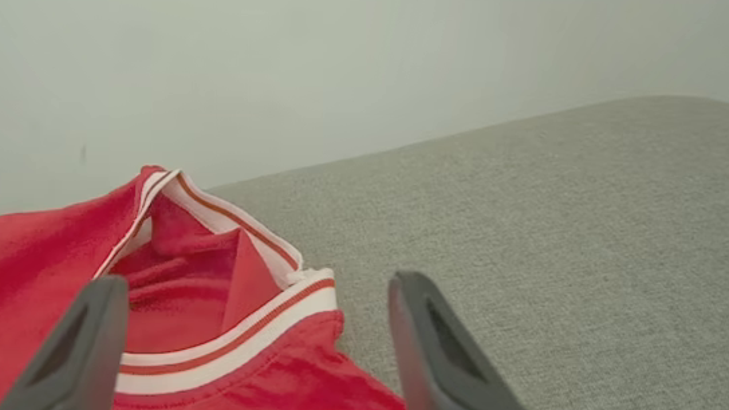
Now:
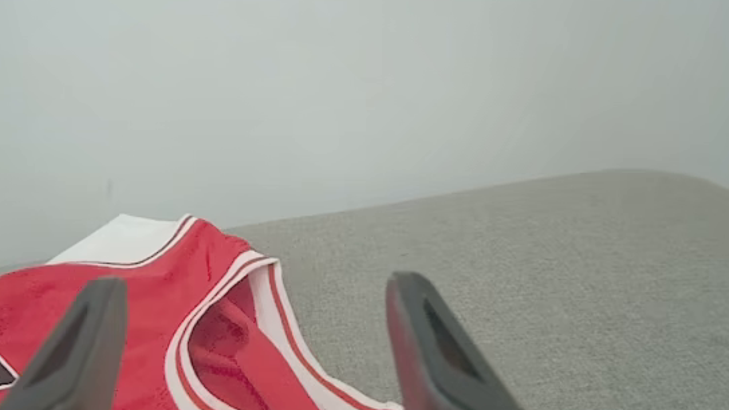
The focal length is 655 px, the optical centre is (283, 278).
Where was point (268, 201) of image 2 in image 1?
[255, 157]
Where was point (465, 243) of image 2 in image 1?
[482, 181]
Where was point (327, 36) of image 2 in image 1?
out of view
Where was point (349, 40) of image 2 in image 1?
out of view
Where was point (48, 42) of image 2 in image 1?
out of view
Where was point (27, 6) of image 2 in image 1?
out of view
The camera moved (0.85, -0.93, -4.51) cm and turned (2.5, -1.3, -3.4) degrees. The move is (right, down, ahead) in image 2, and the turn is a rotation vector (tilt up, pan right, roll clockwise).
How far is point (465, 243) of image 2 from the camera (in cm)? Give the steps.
In image 1: (482, 181)
Lens distortion: small
Without the rotation = (482, 181) rotated by (-2.5, 1.3, 3.4) degrees = (502, 222)
Disparity in x = 502 − 465 = 37 px
Pixels from centre = 502 − 283 = 219 px
Depth = (focal length × move right − pixels from centre × move ahead) ÷ disparity = (655 × 0.85 − 219 × (-4.51)) ÷ 37 = (556.75 − (-987.69)) ÷ 37 = 1544.44 ÷ 37 = 41.7 cm
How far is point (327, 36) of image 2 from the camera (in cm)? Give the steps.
In image 1: out of view, so can't triangulate
Depth by eye ≈ 59.8 cm
